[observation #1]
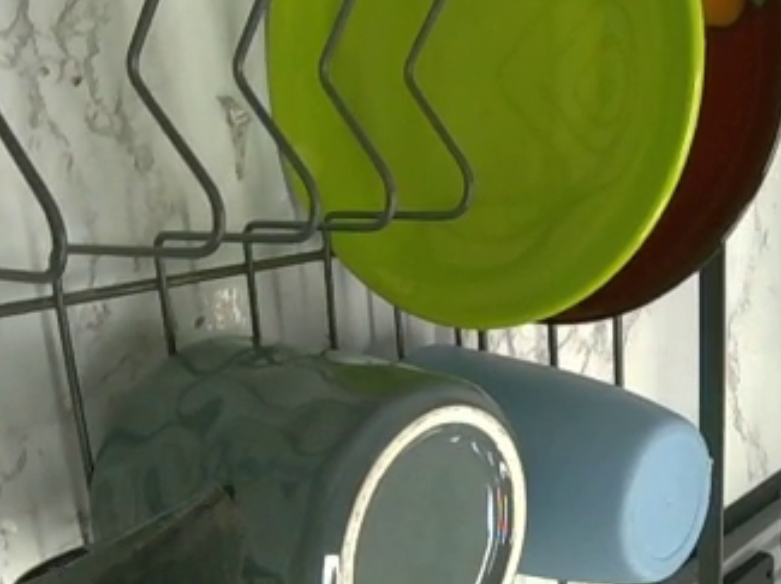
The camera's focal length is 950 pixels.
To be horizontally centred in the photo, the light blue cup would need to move left.
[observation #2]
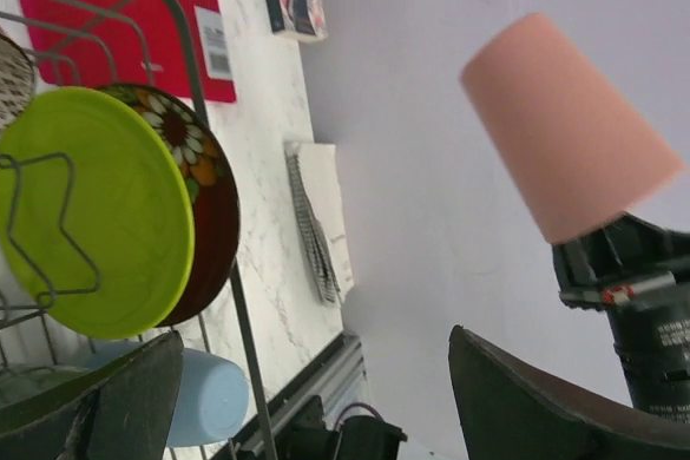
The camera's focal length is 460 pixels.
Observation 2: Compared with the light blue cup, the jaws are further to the right in the image.
